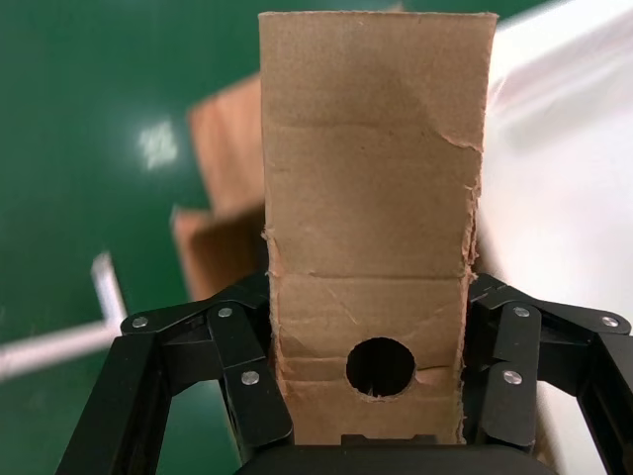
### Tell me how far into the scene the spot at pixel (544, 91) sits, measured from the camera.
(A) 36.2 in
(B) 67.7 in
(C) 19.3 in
(C) 19.3 in

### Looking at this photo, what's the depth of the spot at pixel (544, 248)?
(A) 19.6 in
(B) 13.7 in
(A) 19.6 in

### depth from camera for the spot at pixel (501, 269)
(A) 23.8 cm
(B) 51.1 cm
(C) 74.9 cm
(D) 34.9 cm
(B) 51.1 cm

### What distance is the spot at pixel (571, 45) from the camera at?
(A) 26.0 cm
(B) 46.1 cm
(B) 46.1 cm

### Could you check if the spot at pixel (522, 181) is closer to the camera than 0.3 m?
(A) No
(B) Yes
(A) No

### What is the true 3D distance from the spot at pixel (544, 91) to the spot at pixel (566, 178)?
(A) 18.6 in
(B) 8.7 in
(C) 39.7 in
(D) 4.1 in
(D) 4.1 in

